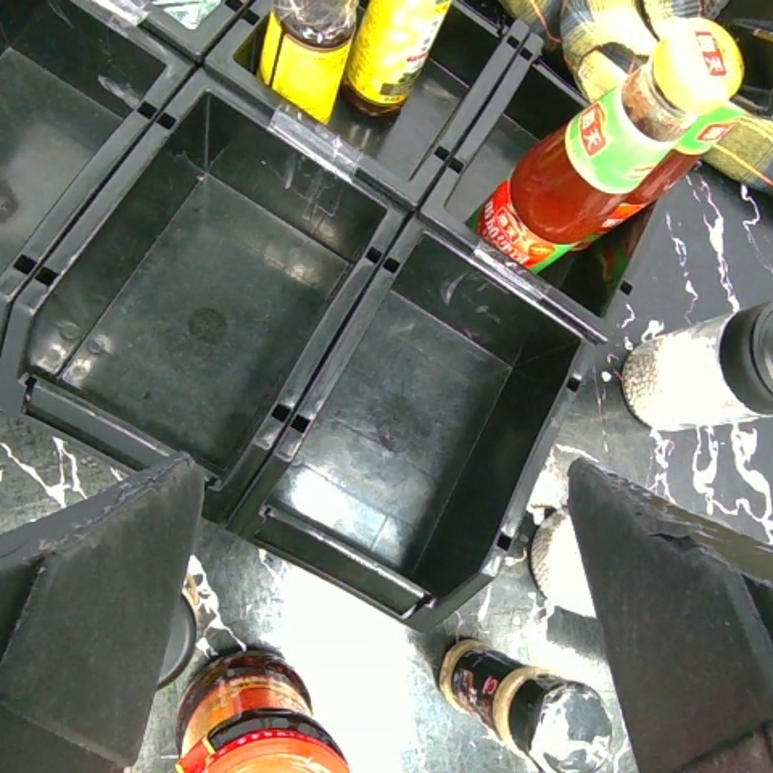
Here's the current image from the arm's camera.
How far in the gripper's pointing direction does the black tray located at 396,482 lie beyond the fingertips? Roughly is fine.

Looks like 12cm.

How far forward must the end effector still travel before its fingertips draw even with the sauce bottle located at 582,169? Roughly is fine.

17cm ahead.

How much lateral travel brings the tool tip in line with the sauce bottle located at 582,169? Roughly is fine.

8cm right or so.

